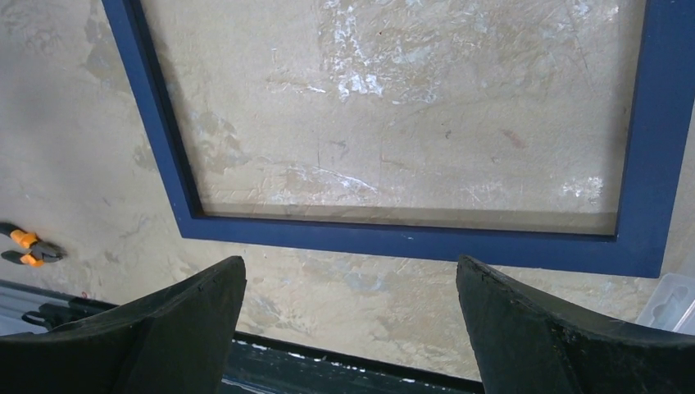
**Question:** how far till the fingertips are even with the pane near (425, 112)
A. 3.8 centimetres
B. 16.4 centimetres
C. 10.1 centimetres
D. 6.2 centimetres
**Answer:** C

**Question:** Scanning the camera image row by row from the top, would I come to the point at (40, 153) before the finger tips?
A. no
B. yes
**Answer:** B

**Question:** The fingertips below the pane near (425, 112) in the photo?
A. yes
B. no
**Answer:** A

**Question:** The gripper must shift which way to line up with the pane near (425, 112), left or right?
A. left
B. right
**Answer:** B

